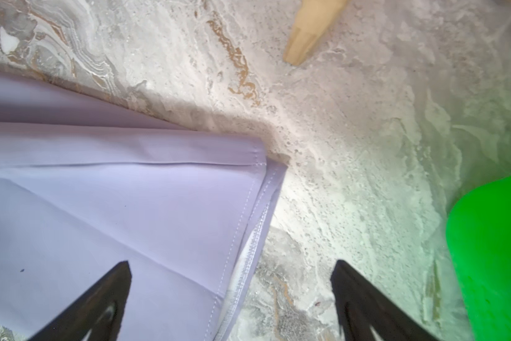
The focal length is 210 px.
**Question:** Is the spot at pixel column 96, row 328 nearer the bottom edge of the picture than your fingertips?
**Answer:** Yes.

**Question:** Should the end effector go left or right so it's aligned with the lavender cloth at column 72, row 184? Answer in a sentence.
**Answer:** For the lavender cloth, it's left.

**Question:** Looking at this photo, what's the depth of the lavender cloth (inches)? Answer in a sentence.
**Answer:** That's 7.2 inches.

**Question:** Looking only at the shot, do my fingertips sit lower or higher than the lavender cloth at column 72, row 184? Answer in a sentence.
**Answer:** The fingertips are lower in the shot.

